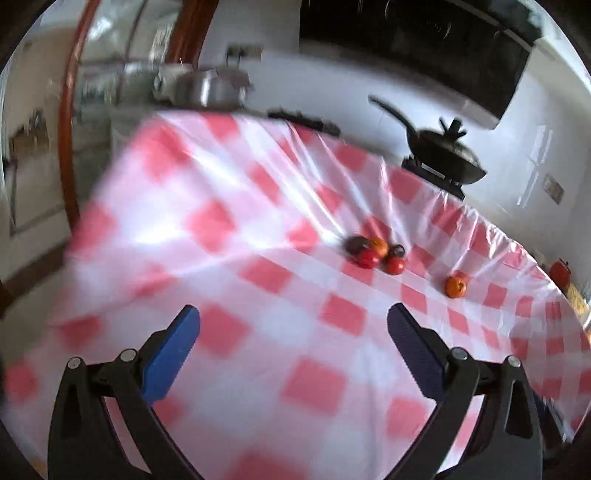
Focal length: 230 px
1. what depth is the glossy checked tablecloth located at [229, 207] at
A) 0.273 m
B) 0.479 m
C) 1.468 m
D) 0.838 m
A
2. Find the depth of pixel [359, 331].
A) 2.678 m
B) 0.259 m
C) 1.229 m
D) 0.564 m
B
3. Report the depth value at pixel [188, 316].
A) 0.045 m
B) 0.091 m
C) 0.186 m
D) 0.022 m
B
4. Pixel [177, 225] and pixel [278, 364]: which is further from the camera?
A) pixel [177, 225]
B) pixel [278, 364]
A
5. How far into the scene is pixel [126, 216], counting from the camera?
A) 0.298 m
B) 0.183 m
B
